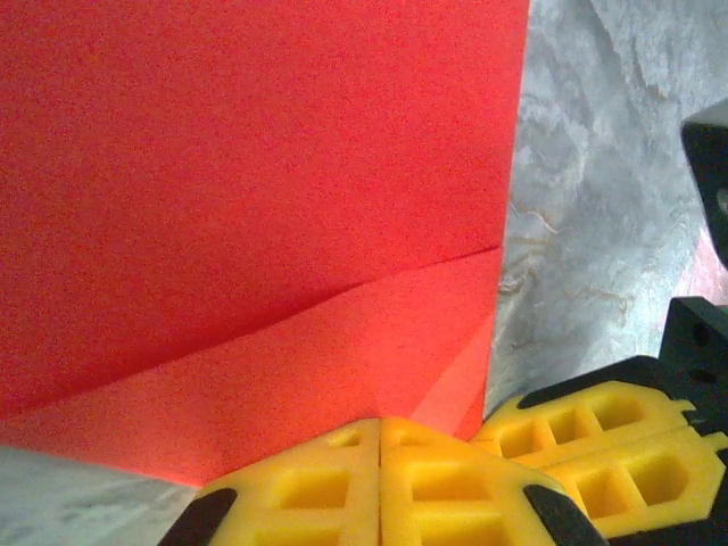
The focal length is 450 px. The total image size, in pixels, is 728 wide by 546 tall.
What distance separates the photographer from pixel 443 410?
10.8cm

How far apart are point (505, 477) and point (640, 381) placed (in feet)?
0.22

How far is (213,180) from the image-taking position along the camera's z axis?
0.200ft

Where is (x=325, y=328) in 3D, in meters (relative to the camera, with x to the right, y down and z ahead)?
(-0.008, 0.010, 0.079)

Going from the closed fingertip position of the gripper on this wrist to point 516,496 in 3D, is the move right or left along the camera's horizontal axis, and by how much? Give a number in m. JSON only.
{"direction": "right", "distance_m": 0.019}

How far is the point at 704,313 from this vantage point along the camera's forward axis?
12.4 centimetres

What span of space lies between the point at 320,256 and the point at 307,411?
0.092ft

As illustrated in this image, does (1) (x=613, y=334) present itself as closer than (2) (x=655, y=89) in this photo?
No

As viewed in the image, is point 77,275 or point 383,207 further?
point 383,207

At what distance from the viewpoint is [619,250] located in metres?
0.16

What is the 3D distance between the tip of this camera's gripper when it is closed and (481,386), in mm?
37

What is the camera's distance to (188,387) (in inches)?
2.54

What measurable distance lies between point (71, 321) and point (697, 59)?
8.75 inches

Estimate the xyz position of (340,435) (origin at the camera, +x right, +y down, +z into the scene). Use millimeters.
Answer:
(-5, 29, 80)

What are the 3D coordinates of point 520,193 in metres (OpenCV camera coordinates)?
(0.038, -0.020, 0.112)

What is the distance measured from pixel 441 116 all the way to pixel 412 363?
5.1 centimetres

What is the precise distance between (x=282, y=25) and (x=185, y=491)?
7.1cm

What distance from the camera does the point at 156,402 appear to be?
0.06m

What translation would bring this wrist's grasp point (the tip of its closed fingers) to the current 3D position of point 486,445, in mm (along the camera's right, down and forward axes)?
(29, 9, 22)

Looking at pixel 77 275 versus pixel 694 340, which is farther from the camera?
pixel 694 340

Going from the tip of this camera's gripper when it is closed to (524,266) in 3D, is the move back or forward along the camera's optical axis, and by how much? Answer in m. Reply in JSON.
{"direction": "forward", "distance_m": 0.027}

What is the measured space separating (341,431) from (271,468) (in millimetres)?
16

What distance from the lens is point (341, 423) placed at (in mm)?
86

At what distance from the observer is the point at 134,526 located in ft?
0.21

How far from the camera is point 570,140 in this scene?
0.12 m

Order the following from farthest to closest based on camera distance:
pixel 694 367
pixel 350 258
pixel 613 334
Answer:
pixel 613 334 > pixel 694 367 > pixel 350 258

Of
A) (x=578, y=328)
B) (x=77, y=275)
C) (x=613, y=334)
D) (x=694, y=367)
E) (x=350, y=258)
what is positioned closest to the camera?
(x=77, y=275)
